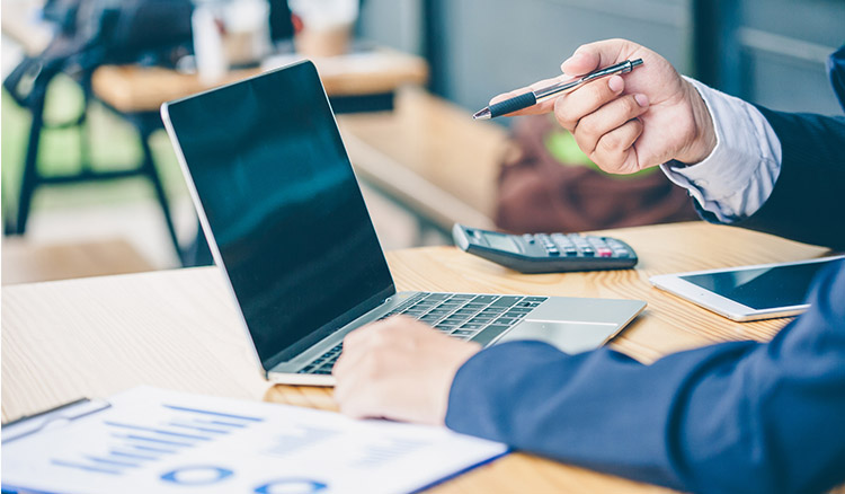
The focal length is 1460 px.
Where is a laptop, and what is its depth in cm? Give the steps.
Pixel: (327, 237)
Endpoints: (161, 112), (577, 352)
Span in pixels = √((577 − 161)² + (352 − 112)²) = 480 px
Actual span ≈ 32.5 cm
Distance = focal length × actual span ÷ span in pixels = 1460 × 32.5 ÷ 480 = 98.9 cm
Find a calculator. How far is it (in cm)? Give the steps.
Pixel: (546, 250)
Endpoints: (454, 239), (634, 257)
Span in pixels = √((634 − 454)² + (257 − 239)²) = 181 px
Actual span ≈ 14.3 cm
Distance = focal length × actual span ÷ span in pixels = 1460 × 14.3 ÷ 181 = 115.3 cm
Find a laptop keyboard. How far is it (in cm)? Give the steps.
Pixel: (450, 317)
Endpoints: (299, 371), (546, 297)
Span in pixels = √((546 − 299)² + (371 − 297)²) = 258 px
Actual span ≈ 18.3 cm
Distance = focal length × actual span ÷ span in pixels = 1460 × 18.3 ÷ 258 = 103.6 cm
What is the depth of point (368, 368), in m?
0.885
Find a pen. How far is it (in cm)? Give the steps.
Pixel: (551, 90)
Endpoints: (472, 117), (641, 61)
Span in pixels = √((641 − 472)² + (117 − 61)²) = 178 px
Actual span ≈ 13.7 cm
Distance = focal length × actual span ÷ span in pixels = 1460 × 13.7 ÷ 178 = 112.4 cm
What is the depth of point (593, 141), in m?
1.140
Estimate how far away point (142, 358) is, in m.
0.991
